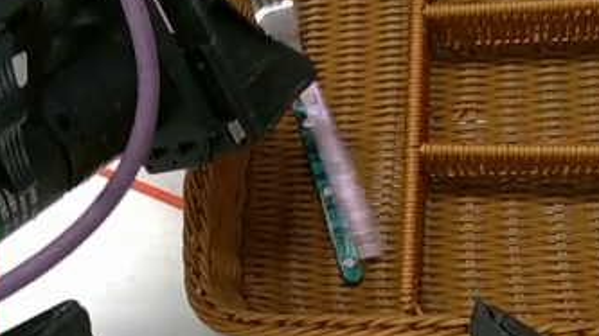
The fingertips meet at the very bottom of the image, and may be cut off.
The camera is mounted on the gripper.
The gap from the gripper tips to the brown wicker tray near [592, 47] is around 356 millimeters.
